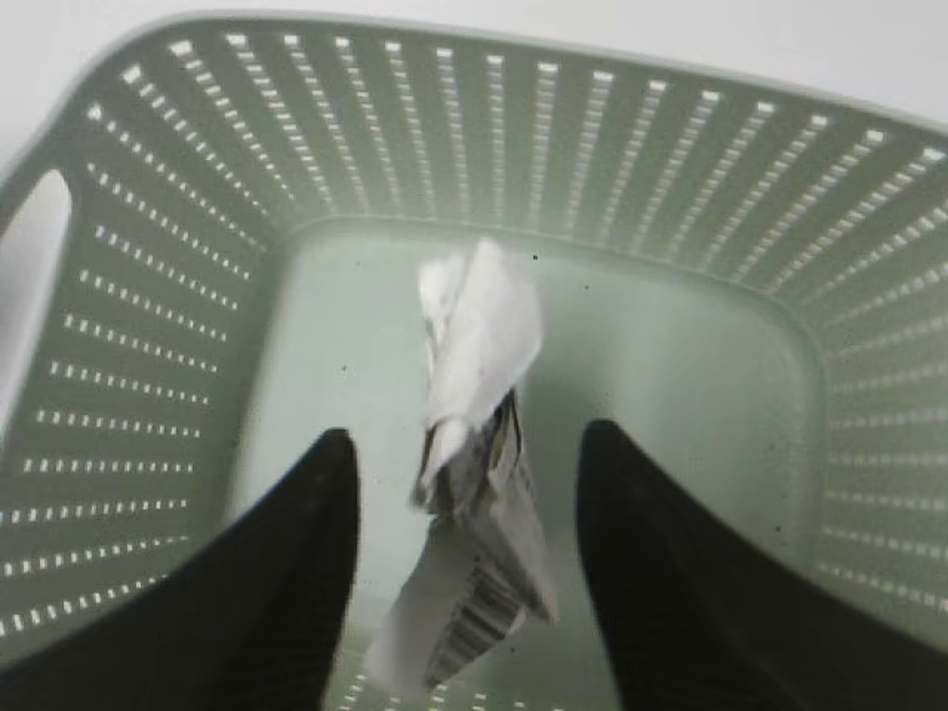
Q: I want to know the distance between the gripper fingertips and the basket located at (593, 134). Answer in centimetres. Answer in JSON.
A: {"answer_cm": 8.6}
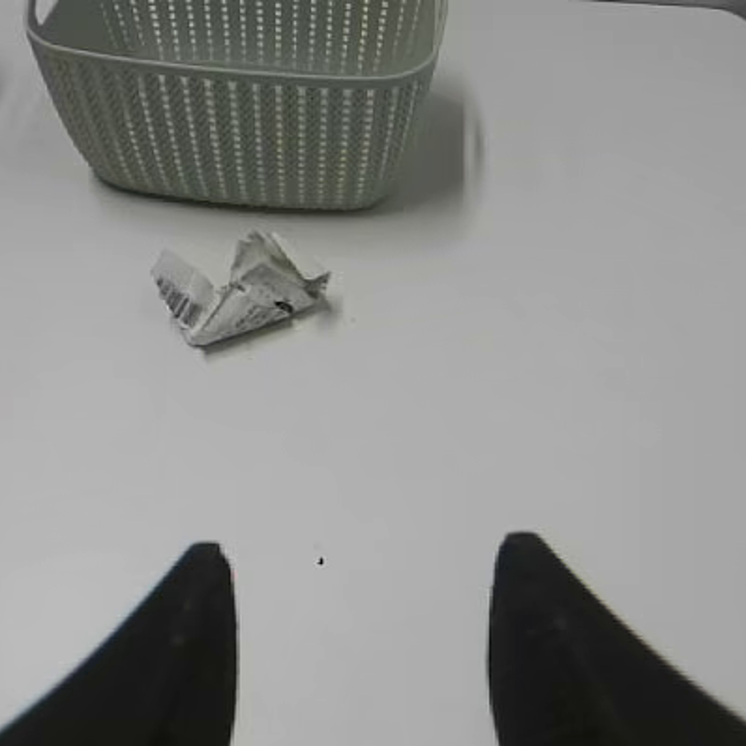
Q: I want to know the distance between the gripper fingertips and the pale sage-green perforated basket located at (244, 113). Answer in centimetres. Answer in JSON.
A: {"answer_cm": 37.0}
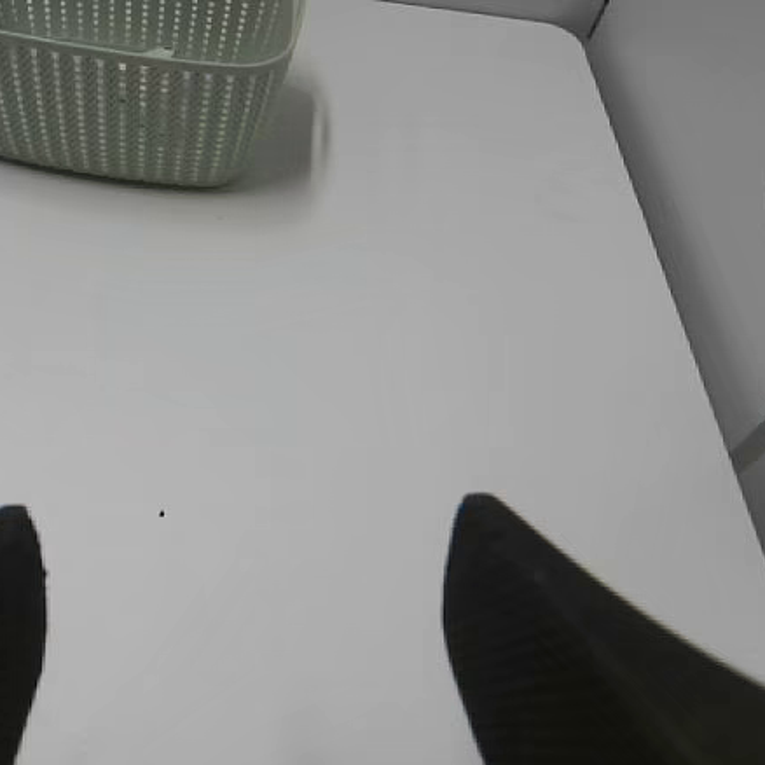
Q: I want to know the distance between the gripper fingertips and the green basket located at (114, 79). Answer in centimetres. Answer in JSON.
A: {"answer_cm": 36.5}
